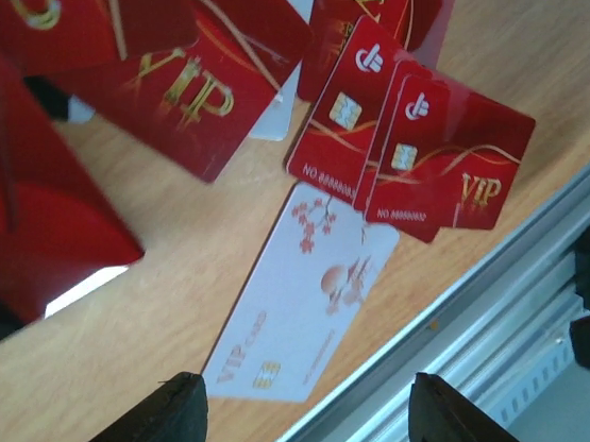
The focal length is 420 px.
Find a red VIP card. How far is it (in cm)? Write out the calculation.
Pixel: (455, 142)
Endpoints: (430, 225), (473, 91)
Size in the image = √((473 - 430)² + (225 - 91)²) = 141 px
Real size ≈ 5.5 cm
Depth = focal length · real size / size in the image = 420 · 5.5 / 141 = 16.4 cm
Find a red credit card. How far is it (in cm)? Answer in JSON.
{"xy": [49, 34], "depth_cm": 8.9}
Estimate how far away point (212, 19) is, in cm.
10.4
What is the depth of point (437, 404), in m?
0.080
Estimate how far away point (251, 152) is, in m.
0.124
